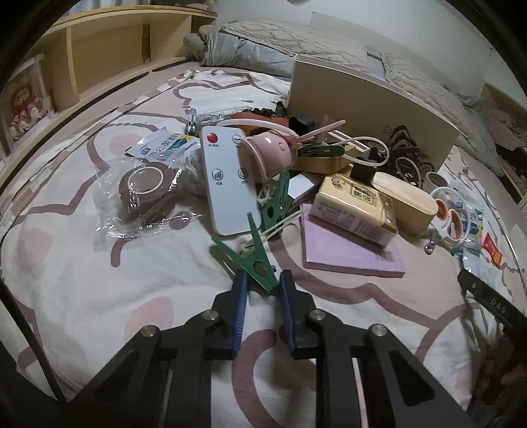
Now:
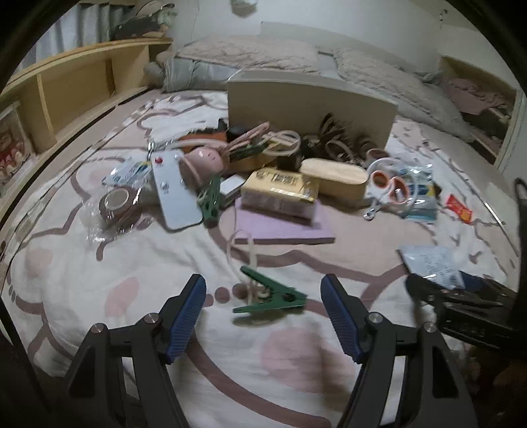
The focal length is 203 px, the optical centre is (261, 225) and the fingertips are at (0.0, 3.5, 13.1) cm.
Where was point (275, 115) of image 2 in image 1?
[339, 111]
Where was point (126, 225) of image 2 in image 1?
[155, 219]
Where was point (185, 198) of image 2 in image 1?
[243, 195]
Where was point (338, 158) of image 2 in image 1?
[405, 177]
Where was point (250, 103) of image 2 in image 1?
[318, 92]
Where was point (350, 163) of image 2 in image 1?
[419, 188]
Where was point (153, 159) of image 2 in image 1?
[205, 135]
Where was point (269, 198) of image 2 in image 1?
[349, 215]
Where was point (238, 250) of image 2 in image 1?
[310, 278]
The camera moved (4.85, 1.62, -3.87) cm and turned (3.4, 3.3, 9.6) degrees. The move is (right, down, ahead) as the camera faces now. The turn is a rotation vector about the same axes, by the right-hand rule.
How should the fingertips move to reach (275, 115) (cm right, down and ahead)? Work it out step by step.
In image 1: (339, 111)
Lens distortion: too large to triangulate
Depth ≈ 28.3 cm
Right of the camera ≈ 2.1 cm
Down from the camera ≈ -17.3 cm
Offset = (right, down, depth) - fingertips = (2.1, -17.3, 28.3) - (0.0, 3.5, 13.1) = (2.1, -20.8, 15.2) cm
Would closing now pinch that exact spot? no
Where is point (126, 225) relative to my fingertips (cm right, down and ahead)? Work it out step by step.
In image 1: (155, 219)
Lens distortion: too large to triangulate
Depth ≈ 16.3 cm
Right of the camera ≈ -13.0 cm
Down from the camera ≈ 0.0 cm
Offset = (right, down, depth) - fingertips = (-13.0, 0.0, 16.3) - (0.0, 3.5, 13.1) = (-13.0, -3.5, 3.2) cm
Would closing now pinch that exact spot? no
